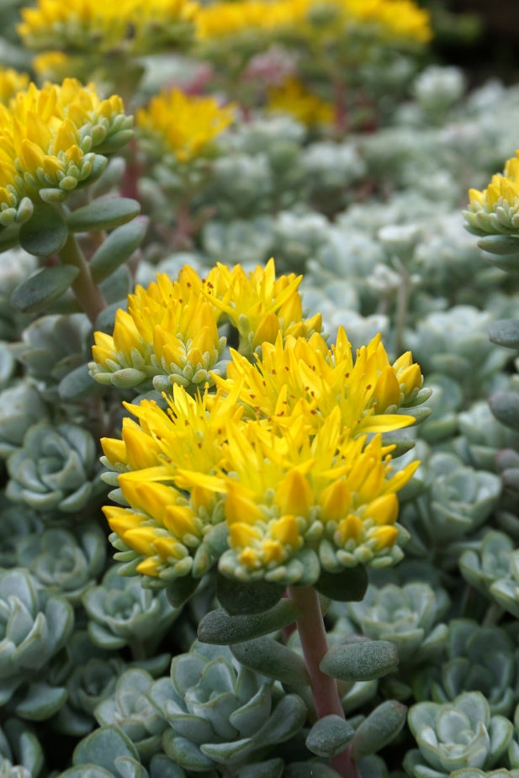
width (the yellow flower cluster at (261,445)) ... 4.7 cm
required jaw opening for the succulent rosette at (221,711) ... 2.6 cm
distance the gray-green fleshy leaf at (246,624) to the yellow flower cluster at (261,445) ... 3.0 cm
